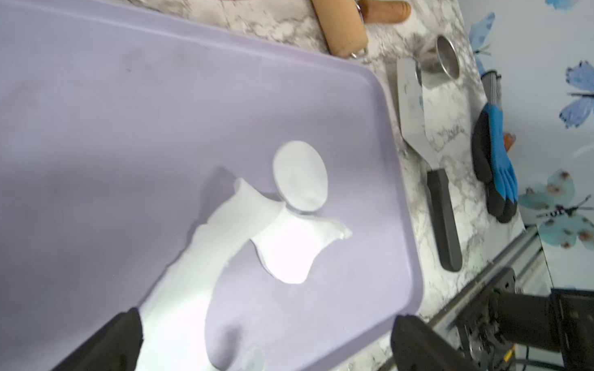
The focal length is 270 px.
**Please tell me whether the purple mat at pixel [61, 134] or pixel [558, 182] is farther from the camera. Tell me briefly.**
Pixel [558, 182] is the more distant one.

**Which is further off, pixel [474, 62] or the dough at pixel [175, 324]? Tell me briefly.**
It's pixel [474, 62].

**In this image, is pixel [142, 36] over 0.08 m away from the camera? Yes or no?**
yes

